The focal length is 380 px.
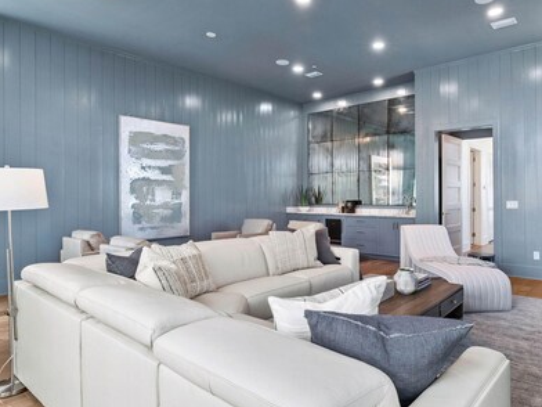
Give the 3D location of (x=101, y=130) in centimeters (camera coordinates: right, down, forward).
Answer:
(-226, -100, 560)

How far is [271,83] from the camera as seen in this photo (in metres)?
7.06

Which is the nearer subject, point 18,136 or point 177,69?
point 18,136

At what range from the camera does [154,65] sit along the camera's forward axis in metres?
6.10

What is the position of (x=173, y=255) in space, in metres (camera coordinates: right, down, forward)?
(-0.65, 0.36, 2.80)

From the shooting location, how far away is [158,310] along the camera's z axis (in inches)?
55.4

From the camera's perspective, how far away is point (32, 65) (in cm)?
505

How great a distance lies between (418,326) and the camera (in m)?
1.05

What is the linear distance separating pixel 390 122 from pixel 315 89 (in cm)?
157

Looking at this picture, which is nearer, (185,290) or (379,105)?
(185,290)

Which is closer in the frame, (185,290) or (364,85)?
(185,290)

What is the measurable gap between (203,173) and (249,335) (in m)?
5.73

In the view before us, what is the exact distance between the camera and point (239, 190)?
7229mm

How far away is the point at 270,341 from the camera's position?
1084mm

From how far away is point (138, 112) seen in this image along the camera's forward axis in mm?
5941

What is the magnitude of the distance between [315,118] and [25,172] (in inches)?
252

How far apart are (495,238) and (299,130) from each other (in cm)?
464

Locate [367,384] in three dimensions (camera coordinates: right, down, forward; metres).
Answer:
(0.22, 0.41, 0.86)

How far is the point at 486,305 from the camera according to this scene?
11.5ft

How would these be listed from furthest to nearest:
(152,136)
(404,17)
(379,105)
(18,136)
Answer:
(379,105) → (152,136) → (18,136) → (404,17)

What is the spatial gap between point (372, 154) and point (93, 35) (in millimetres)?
4852

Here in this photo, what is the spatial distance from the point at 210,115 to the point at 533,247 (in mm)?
5414

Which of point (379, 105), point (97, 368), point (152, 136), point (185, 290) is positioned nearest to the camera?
point (97, 368)
